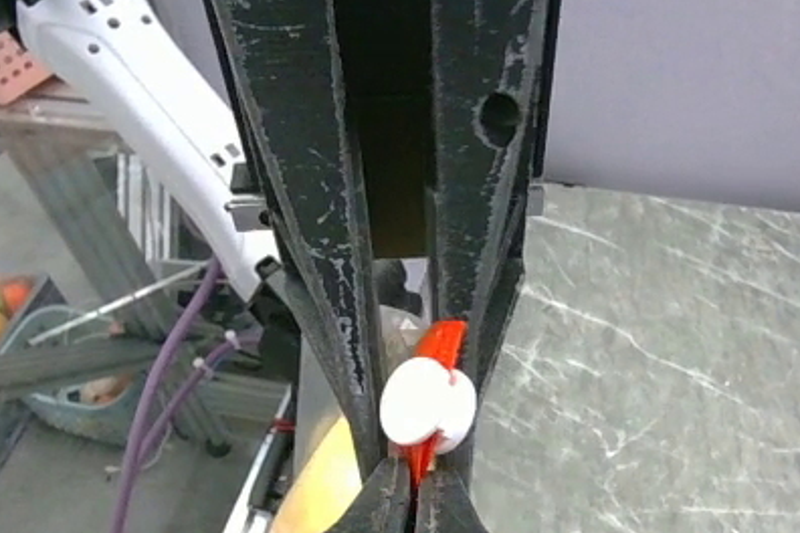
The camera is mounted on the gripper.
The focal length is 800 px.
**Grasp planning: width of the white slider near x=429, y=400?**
Approximately 17 millimeters.

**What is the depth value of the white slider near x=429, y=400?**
Around 138 millimeters.

